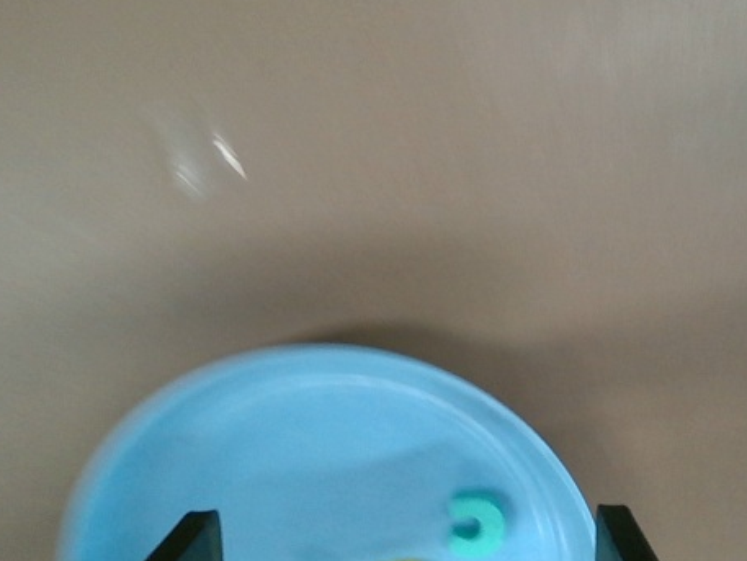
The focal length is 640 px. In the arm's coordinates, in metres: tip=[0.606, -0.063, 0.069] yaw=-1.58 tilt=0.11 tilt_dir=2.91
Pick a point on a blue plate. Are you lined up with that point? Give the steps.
Blue plate: pixel (254, 442)
Going straight down, the gripper lands at: (429, 415)
Gap right in the image ≈ -0.067 m
Gap up in the image ≈ -0.010 m
Image right, in the arm's axes = (cos(yaw), sin(yaw)) = (cos(-1.58), sin(-1.58)) = (-0.009, -1.000)
Image up, in the arm's axes = (-sin(yaw), cos(yaw)) = (1.000, -0.009)
Move = gap right × image right + gap up × image up = -0.067 × (-0.009, -1.000) + (-0.010) × (1.000, -0.009) = (-0.009, 0.067) m
New position = tip + move = (0.606, -0.063) + (-0.009, 0.067) = (0.597, 0.004) m
Distance to move = √((-0.009)² + 0.067²) = 0.068 m
Lined up (within 0.02 m)? 0.068 ≥ 0.02, so no
